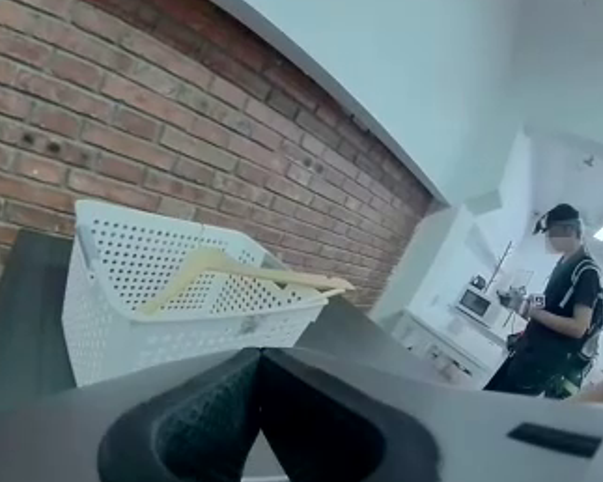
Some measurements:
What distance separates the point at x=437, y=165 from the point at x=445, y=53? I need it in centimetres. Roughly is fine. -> About 53 centimeters.
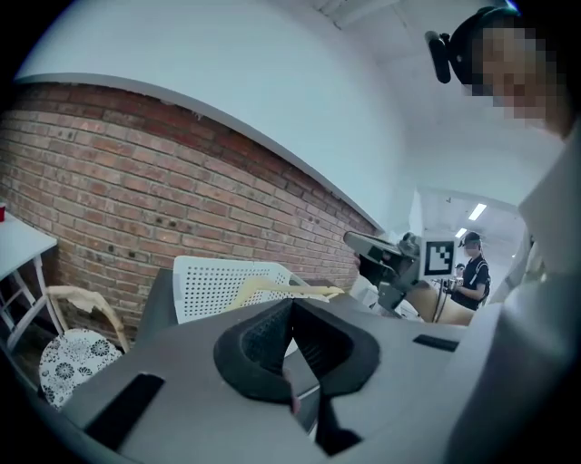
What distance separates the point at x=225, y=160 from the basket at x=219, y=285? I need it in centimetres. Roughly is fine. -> About 51 centimeters.
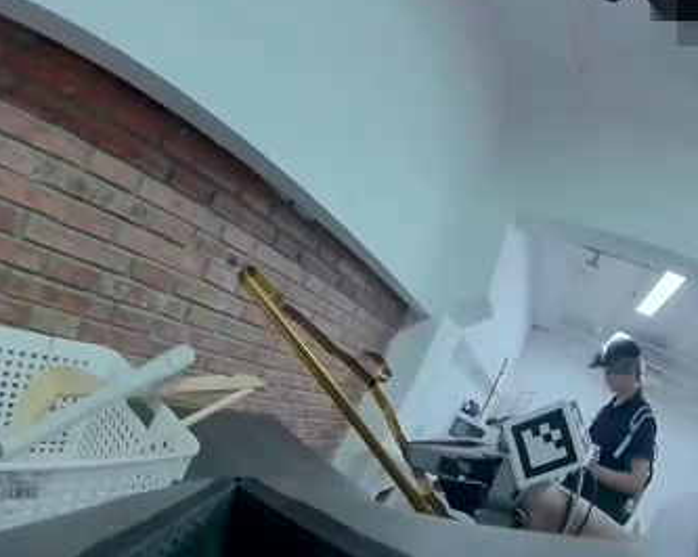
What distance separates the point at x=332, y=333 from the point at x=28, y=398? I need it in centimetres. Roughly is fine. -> About 110 centimeters.
